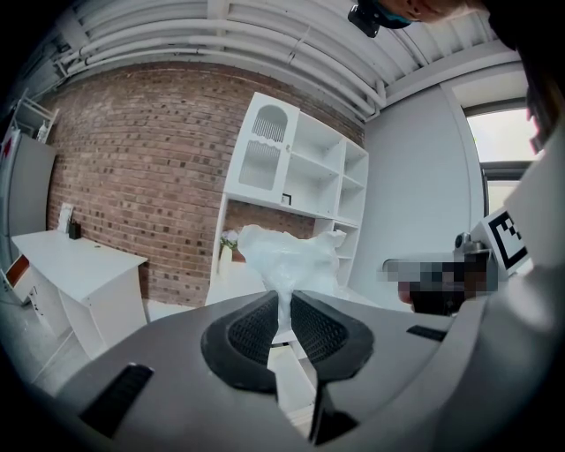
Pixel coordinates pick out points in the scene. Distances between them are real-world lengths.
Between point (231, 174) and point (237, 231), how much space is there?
13.94 inches

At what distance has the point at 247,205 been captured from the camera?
3.034 feet

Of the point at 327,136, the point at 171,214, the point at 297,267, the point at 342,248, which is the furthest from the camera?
the point at 342,248

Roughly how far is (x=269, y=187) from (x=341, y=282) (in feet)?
2.981

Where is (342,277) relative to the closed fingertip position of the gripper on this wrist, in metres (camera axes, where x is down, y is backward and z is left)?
(0.375, -0.879, -0.472)

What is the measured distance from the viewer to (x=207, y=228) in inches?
33.01

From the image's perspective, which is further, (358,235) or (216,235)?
(358,235)

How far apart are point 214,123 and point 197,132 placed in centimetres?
14.6

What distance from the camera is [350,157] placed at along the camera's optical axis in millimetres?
1039

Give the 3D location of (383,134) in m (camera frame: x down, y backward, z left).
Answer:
(-0.957, -1.051, -1.054)

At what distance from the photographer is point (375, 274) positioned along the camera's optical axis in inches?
40.14

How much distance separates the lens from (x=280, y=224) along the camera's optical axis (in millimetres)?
1031

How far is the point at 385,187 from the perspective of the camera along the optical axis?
1050 millimetres

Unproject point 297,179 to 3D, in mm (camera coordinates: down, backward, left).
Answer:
(-343, -973, -100)

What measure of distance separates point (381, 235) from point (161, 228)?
68.57 inches

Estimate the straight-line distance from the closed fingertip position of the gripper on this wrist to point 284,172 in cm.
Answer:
66.3

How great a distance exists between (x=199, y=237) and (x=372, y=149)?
6.018ft

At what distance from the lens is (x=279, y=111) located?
63.4cm

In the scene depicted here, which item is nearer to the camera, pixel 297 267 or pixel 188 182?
pixel 297 267

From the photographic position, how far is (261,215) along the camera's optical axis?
970 millimetres

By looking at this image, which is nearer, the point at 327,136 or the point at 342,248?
the point at 327,136

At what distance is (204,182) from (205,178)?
25mm

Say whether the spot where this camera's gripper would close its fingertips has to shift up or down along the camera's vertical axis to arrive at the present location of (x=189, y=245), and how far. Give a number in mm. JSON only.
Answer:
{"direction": "down", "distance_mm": 91}

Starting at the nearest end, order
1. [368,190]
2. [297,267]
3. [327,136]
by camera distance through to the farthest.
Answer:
[297,267]
[327,136]
[368,190]

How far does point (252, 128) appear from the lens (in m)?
0.596

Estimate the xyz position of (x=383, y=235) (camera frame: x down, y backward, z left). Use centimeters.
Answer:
(9.2, -102.2, -88.6)

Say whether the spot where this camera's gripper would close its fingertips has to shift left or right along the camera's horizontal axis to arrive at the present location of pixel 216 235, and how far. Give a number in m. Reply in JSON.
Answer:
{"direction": "left", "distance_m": 0.334}
